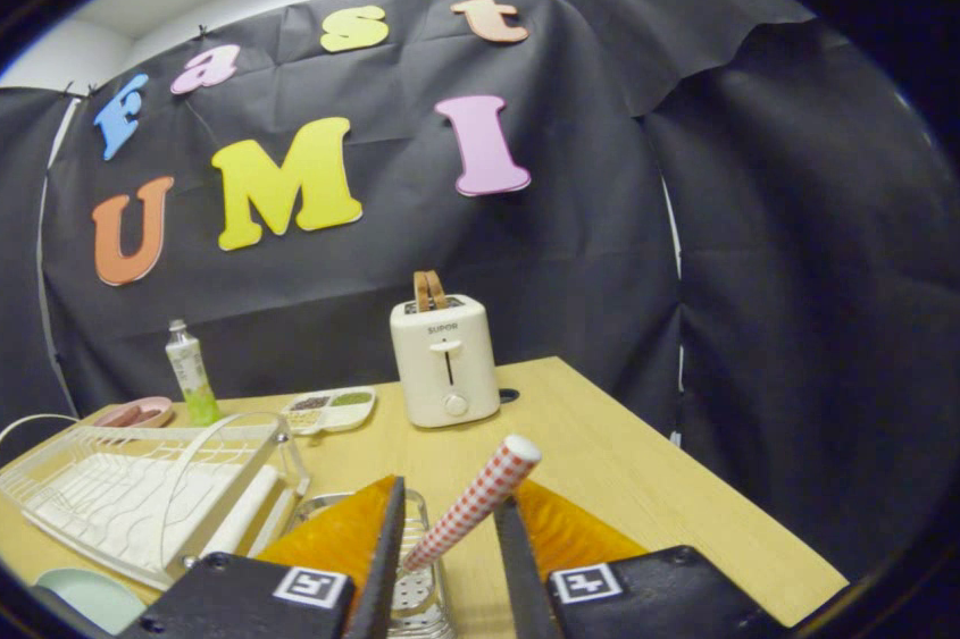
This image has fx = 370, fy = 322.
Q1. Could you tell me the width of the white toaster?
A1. 4.9 inches

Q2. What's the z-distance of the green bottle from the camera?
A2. 19.8 inches

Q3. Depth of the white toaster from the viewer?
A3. 17.7 inches

